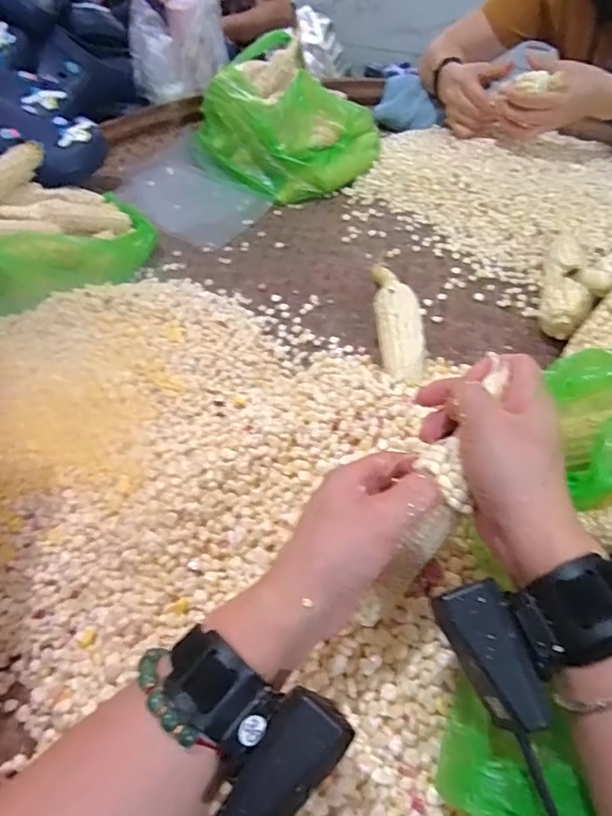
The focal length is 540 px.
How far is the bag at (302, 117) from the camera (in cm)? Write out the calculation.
Edges: (221, 67), (346, 187)
True size ≈ 29.7 cm
Size in the image = √((346 − 221)² + (187 − 67)²) = 173 px
Distance from the camera = focal length × true size ÷ size in the image = 540 × 29.7 ÷ 173 = 92.7 cm
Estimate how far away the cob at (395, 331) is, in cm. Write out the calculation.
Edges: (390, 270), (405, 383)
True size ≈ 12.5 cm
Size in the image = √((405 − 390)² + (383 − 270)²) = 114 px
Distance from the camera = focal length × true size ÷ size in the image = 540 × 12.5 ÷ 114 = 59.2 cm
